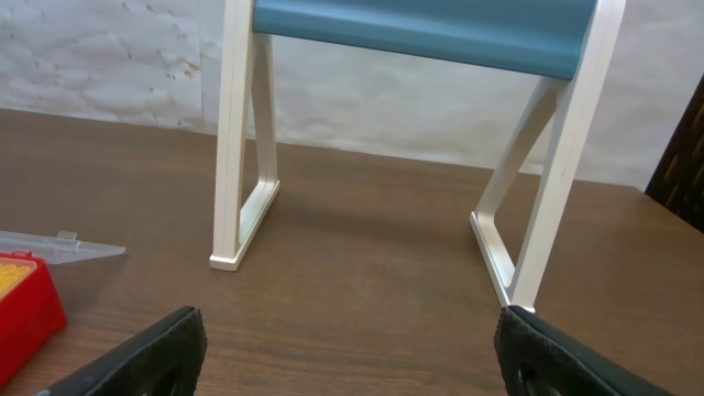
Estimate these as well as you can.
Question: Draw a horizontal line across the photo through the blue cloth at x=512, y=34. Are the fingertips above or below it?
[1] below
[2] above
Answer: [1]

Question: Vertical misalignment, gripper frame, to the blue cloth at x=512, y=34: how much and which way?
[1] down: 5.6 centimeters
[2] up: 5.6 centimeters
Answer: [2]

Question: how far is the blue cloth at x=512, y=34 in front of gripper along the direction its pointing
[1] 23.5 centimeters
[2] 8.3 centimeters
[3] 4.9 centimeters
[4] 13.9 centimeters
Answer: [1]

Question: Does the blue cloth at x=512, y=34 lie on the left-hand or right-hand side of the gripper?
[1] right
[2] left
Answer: [1]

